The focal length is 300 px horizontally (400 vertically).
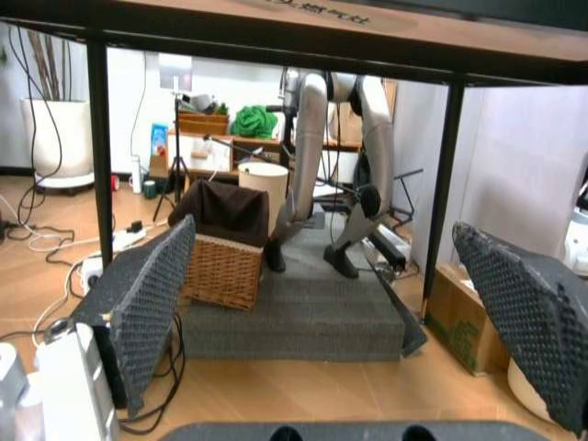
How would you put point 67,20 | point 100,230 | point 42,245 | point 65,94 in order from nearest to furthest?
1. point 67,20
2. point 100,230
3. point 42,245
4. point 65,94

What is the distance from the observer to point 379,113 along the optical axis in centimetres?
108.9

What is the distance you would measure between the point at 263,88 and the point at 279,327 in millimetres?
1906

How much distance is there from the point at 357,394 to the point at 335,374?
3.50 inches

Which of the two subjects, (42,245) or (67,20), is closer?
(67,20)

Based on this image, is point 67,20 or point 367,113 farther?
point 367,113

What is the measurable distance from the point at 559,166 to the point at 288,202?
2.927 ft

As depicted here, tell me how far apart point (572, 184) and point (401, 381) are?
70.7 centimetres

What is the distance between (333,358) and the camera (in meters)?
1.05

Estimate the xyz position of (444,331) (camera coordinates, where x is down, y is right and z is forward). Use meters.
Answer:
(0.326, 0.596, 1.161)

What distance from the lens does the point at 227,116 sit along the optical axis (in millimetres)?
2266

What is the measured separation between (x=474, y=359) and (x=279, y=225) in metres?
0.78

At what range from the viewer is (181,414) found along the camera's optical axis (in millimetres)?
833

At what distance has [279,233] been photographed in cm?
121.4

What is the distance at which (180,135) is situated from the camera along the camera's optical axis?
7.368 feet

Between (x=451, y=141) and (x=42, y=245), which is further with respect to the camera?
(x=42, y=245)

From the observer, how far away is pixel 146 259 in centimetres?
9.2

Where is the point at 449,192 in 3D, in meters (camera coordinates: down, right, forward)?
(-0.099, 0.744, 1.401)

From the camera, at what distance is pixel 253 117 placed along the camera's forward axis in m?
2.30

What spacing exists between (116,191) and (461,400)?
245.0cm

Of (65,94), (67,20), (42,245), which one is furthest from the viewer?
(65,94)

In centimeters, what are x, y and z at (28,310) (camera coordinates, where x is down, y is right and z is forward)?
(25.8, -100.9, 112.4)

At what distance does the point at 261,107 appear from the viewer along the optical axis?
237.0 centimetres
